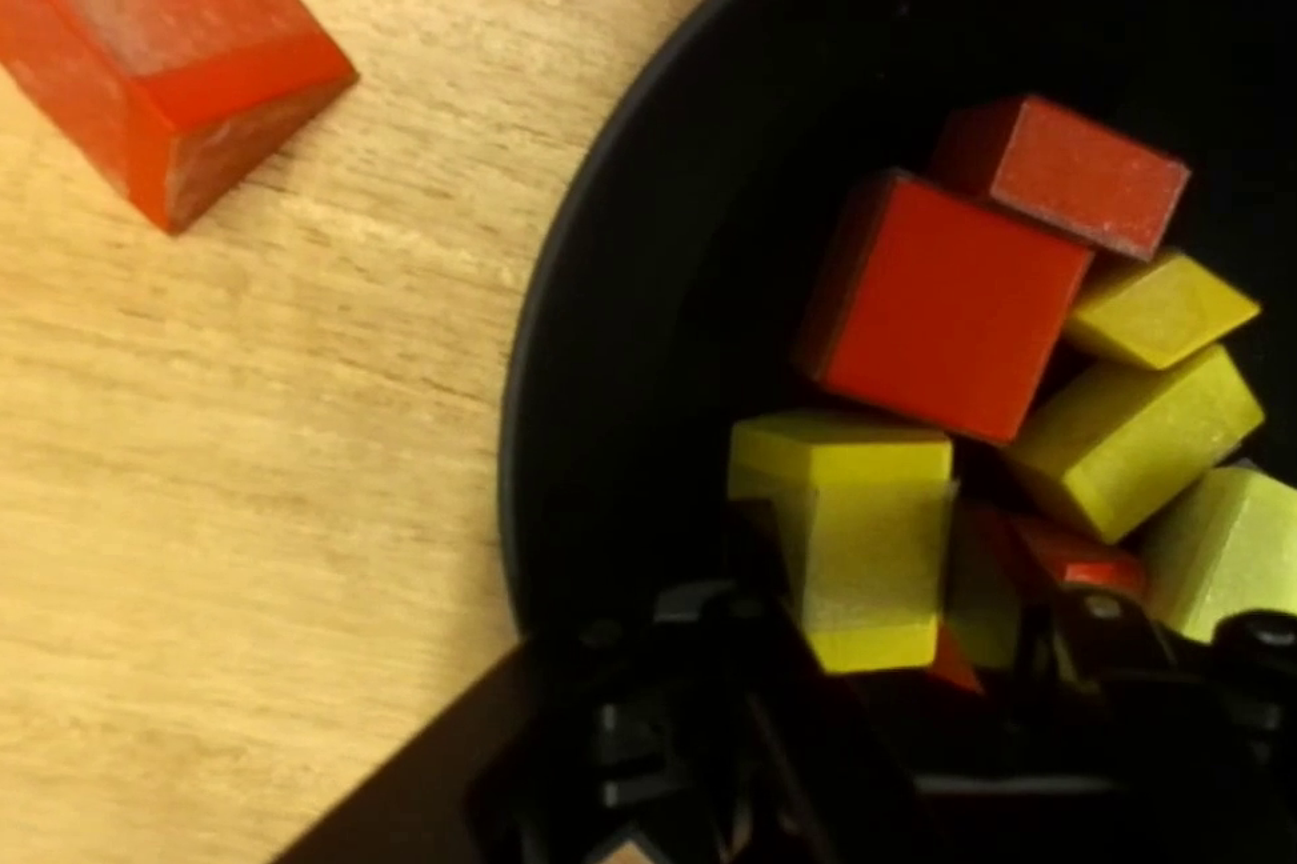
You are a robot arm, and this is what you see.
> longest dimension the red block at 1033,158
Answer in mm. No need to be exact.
40 millimetres.
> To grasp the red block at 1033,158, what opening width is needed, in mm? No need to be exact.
17 millimetres.
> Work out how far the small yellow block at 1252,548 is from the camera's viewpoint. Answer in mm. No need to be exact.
167 millimetres.
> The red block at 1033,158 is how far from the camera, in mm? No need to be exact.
150 millimetres.
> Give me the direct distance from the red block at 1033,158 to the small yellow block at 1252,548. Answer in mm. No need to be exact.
77 millimetres.
